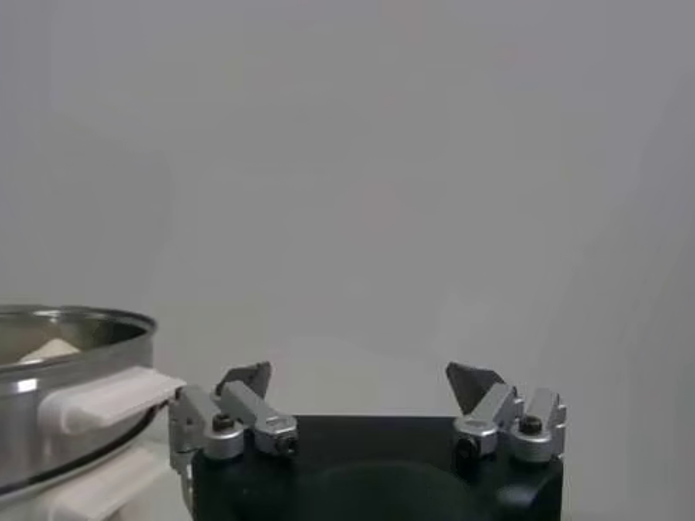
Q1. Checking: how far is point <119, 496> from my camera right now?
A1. 11.2 inches

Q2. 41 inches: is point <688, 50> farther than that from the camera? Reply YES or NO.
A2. NO

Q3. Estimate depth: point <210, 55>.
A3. 25.4 inches

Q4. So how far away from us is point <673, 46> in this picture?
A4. 18.7 inches

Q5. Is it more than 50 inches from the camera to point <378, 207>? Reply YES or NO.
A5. NO

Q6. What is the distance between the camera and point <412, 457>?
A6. 5.6 inches

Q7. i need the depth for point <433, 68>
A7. 21.5 inches

